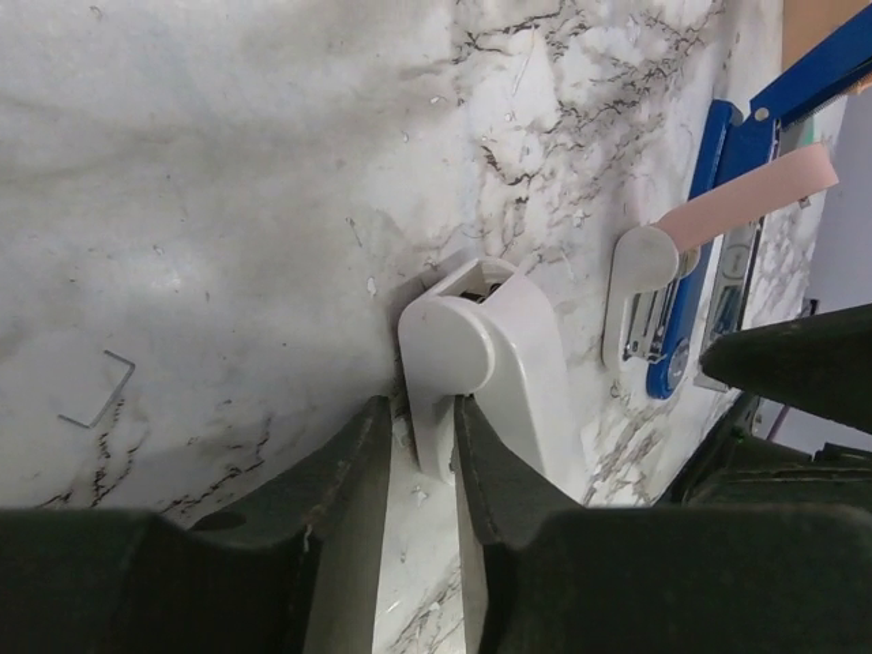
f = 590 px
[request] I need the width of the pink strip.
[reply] 15 millimetres
